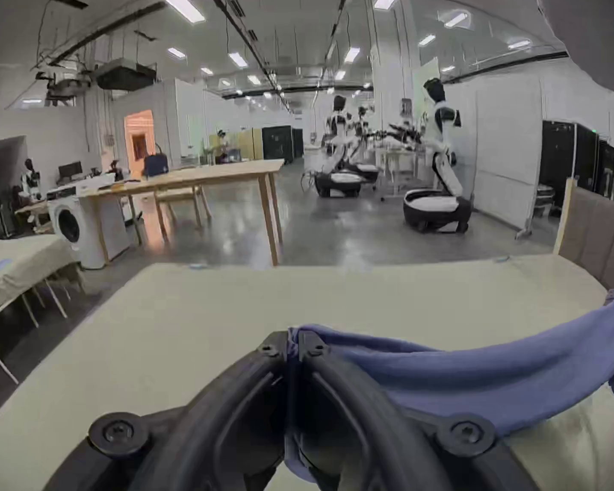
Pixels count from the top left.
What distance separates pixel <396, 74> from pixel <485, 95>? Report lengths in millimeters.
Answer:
3102 millimeters or so.
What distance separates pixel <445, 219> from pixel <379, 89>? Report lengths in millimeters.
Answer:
4201 millimeters or so.
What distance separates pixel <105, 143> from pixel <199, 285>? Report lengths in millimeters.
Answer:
7496 millimeters or so.
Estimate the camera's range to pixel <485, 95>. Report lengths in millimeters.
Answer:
Around 2041 millimeters.
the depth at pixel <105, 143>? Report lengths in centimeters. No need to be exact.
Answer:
Roughly 498 centimeters.
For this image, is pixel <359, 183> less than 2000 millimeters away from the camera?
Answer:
No
